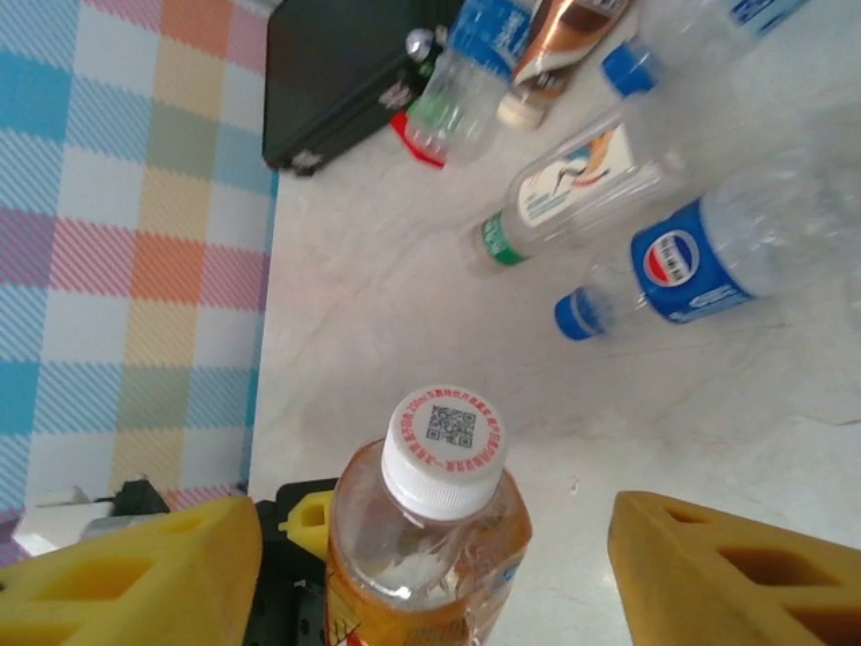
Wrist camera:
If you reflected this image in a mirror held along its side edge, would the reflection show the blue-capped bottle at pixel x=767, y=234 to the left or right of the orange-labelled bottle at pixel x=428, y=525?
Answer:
left
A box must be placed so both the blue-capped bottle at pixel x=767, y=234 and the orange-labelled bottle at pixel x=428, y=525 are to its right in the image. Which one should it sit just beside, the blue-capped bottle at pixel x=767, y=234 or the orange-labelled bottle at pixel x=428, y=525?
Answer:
the orange-labelled bottle
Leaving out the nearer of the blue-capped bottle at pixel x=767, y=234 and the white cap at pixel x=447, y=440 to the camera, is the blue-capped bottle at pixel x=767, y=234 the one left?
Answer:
yes
